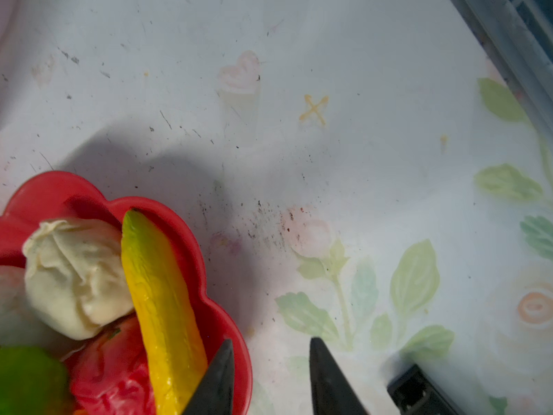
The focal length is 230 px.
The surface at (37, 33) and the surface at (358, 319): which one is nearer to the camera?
The surface at (358, 319)
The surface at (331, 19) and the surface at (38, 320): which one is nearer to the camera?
The surface at (38, 320)
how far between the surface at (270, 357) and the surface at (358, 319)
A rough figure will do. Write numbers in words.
Seven centimetres
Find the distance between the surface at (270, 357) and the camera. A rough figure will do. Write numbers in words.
Eighteen centimetres
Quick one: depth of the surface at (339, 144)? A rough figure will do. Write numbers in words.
Eighteen centimetres
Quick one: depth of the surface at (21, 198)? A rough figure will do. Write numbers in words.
Sixteen centimetres
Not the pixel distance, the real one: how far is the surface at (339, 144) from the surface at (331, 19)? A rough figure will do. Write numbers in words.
Nine centimetres
